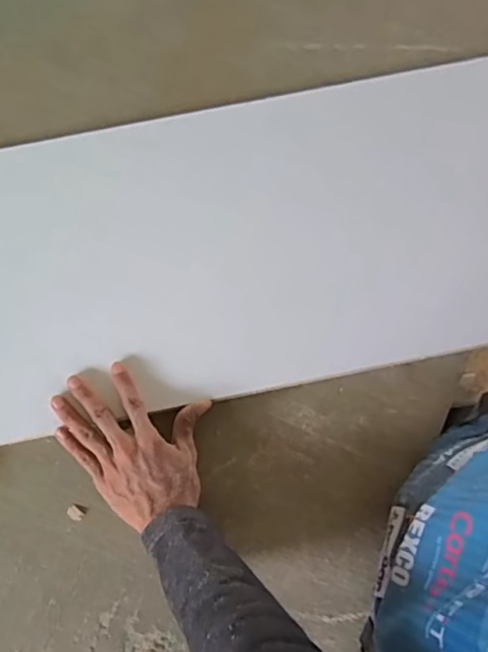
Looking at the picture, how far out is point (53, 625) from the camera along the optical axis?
0.477 metres

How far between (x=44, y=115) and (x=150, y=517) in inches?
18.91

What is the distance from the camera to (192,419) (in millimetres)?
546

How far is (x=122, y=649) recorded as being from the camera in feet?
1.567

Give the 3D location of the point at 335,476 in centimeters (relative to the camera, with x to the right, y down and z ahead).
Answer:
(9.2, 16.0, 56.7)

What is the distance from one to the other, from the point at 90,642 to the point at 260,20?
728 mm

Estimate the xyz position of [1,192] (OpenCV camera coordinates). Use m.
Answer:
(-0.275, -0.144, 0.619)

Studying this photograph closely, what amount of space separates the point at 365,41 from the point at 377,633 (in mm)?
658

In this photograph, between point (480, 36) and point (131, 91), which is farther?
point (480, 36)

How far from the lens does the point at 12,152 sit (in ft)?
2.028

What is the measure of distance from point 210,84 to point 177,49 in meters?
0.058

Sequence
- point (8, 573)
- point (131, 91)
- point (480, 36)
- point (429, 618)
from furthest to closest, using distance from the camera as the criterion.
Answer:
point (480, 36), point (131, 91), point (8, 573), point (429, 618)

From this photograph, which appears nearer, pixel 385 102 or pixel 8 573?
pixel 8 573

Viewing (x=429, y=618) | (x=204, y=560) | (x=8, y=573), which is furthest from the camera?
(x=8, y=573)

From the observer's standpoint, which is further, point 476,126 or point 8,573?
point 476,126

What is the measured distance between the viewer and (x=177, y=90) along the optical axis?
0.702m

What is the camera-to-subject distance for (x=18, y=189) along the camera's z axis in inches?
24.68

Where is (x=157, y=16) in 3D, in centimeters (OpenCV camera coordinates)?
(-11.1, -35.6, 71.9)

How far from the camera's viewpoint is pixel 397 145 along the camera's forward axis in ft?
2.320

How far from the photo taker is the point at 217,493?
53.9 centimetres

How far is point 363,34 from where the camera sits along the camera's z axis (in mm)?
748

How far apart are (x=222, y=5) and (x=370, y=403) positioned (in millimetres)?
511

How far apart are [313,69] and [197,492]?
1.691 ft
